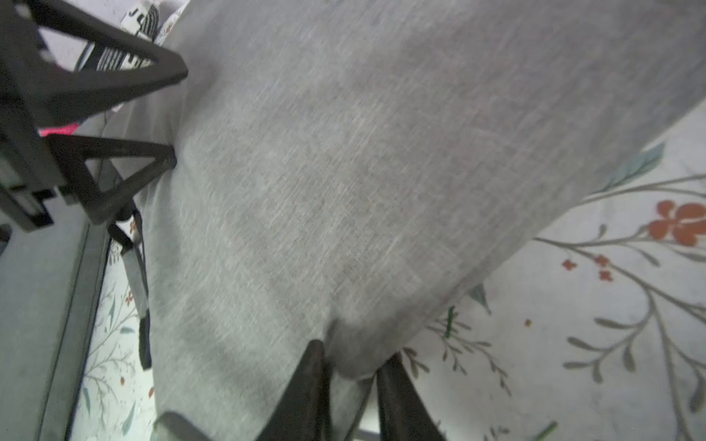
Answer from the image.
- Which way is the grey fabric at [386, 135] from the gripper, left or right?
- right
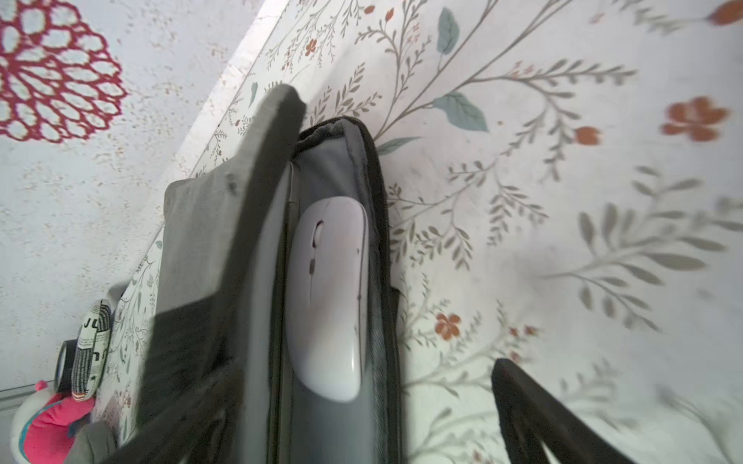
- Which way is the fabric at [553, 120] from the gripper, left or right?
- right
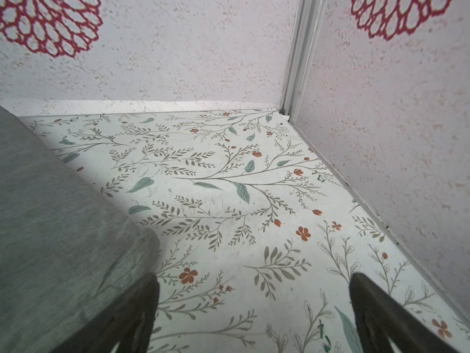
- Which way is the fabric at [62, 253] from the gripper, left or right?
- left
